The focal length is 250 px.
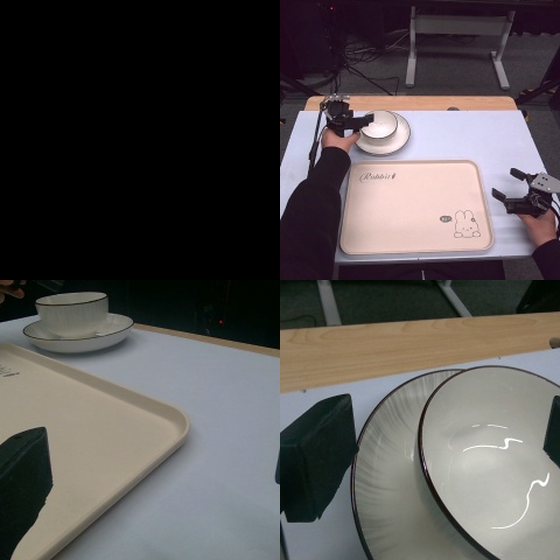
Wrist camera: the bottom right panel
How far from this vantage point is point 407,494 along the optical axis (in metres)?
0.16

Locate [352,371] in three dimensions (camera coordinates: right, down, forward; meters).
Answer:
(-0.065, -0.047, 0.249)

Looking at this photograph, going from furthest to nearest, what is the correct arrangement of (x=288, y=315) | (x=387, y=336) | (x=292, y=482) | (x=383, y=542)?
1. (x=288, y=315)
2. (x=387, y=336)
3. (x=383, y=542)
4. (x=292, y=482)

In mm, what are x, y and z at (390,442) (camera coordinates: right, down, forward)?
(-20, 15, 171)

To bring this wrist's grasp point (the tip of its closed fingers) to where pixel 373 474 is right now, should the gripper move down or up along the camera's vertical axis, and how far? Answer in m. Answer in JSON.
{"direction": "down", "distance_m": 0.026}

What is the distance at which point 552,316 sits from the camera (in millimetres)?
407

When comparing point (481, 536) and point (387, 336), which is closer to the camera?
point (481, 536)

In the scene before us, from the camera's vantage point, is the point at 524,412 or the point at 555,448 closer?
the point at 555,448

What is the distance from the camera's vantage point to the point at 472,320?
13.77 inches

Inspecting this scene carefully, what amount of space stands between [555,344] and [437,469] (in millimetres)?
292

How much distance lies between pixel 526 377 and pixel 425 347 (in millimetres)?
166

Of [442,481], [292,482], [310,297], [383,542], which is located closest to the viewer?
[292,482]

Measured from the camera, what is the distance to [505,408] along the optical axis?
16.6 centimetres

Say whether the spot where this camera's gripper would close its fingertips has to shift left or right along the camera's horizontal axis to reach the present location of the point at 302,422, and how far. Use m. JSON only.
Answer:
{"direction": "left", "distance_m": 0.051}

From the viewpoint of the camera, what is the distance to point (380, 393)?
214 mm

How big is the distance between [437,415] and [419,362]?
14.3cm

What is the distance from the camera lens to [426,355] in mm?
286

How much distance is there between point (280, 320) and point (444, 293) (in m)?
0.92

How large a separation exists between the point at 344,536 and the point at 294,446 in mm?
102

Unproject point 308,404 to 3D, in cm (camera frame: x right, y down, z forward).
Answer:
(-8.4, -1.2, 19.5)

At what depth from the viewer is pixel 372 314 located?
1.30m

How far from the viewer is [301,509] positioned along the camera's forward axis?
0.07m

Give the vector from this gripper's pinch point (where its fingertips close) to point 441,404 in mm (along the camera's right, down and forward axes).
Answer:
(-4, -15, 28)

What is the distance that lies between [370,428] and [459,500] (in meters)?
0.08

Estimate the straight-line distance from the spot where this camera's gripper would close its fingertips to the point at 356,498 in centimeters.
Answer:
6.2

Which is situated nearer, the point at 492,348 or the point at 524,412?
the point at 524,412

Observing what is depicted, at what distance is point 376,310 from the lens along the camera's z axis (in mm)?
1328
